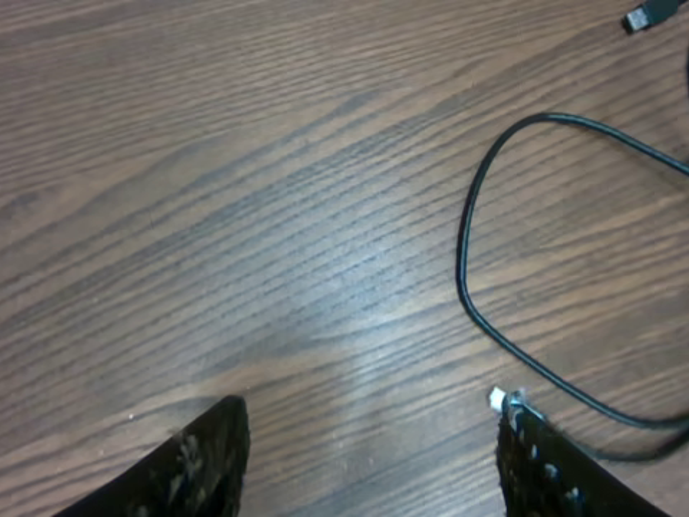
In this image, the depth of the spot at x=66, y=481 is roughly 22.2 cm.
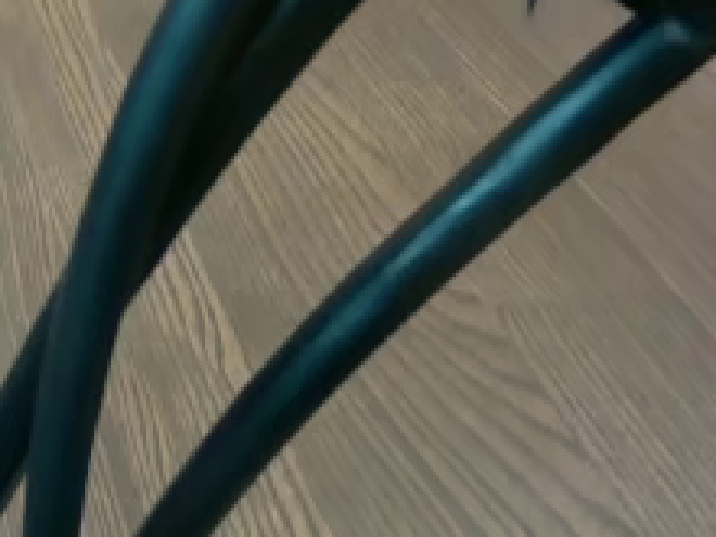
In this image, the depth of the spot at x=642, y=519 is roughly 47.7 cm.
